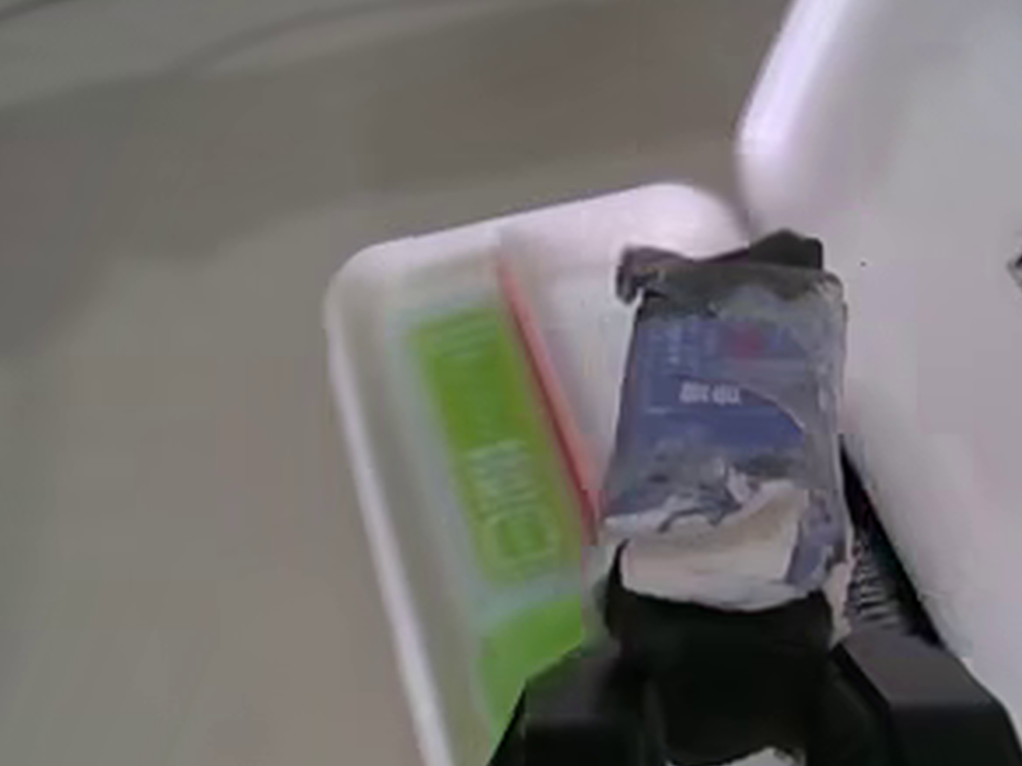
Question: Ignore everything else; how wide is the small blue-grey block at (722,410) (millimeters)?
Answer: About 16 mm, judging by the image.

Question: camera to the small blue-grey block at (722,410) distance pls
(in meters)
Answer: It's roughly 0.102 m from the lens.

